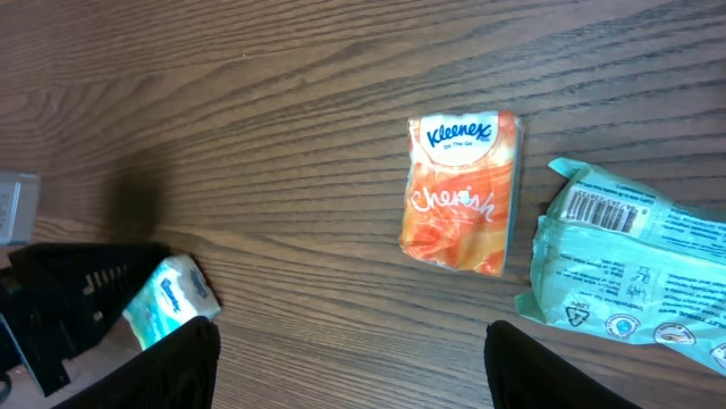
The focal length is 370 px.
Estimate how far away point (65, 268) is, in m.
0.23
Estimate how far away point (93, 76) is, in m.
0.32
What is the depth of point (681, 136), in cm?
15.8
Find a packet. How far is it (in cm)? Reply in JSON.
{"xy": [175, 297], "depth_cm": 26.7}
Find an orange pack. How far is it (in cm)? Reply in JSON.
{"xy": [462, 145], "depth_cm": 16.8}
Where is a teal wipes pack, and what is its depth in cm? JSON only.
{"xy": [629, 270], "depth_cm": 15.1}
